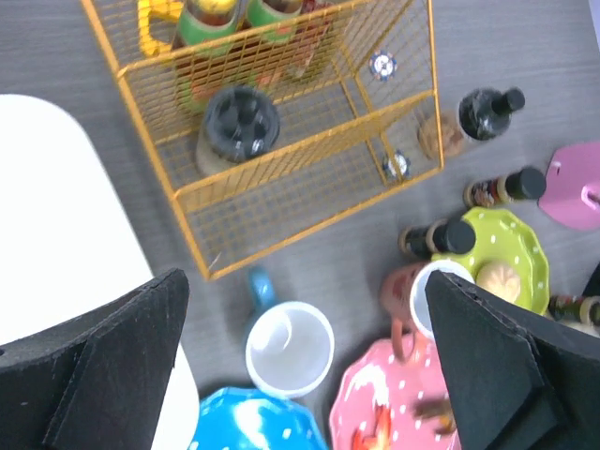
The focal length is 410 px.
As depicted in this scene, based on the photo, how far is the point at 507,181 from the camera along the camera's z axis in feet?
1.54

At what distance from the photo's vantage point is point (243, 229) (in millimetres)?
470

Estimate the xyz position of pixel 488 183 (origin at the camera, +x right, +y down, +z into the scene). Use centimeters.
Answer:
(24.3, -5.4, 50.8)

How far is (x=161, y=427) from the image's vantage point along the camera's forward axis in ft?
1.19

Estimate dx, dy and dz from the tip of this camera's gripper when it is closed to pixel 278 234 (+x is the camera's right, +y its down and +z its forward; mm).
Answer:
(-29, -7, 331)

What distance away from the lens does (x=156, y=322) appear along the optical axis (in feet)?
0.38

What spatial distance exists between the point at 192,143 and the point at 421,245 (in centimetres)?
28.7

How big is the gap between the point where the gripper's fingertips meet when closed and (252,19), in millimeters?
239

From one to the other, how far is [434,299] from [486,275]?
42.7 centimetres

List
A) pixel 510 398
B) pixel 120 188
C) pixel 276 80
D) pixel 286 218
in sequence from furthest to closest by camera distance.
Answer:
pixel 286 218, pixel 120 188, pixel 276 80, pixel 510 398

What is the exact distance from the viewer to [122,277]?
380mm

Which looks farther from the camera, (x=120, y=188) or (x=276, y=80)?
(x=120, y=188)

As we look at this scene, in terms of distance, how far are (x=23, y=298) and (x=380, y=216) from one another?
396 millimetres

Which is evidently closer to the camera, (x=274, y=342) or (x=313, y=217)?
(x=274, y=342)

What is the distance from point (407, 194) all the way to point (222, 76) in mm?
287

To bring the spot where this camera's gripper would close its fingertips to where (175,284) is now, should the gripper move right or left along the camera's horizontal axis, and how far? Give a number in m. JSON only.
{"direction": "left", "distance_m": 0.045}

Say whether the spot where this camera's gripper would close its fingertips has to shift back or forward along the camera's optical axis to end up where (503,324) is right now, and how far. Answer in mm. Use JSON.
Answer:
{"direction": "back", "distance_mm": 60}

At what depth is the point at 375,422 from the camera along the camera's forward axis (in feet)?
1.57

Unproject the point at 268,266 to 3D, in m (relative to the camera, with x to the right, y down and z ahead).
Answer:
(-0.036, 0.049, 0.473)

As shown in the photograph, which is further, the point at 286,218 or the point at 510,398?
the point at 286,218

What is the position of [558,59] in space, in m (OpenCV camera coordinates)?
(0.411, -0.263, 0.619)

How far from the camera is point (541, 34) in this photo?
61.5 cm

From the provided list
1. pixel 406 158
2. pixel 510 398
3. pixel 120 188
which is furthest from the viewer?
pixel 406 158

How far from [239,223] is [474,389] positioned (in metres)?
0.39

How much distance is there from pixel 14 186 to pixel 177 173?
154 millimetres

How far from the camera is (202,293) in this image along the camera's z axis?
0.45m

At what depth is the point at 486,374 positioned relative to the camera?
0.10 metres
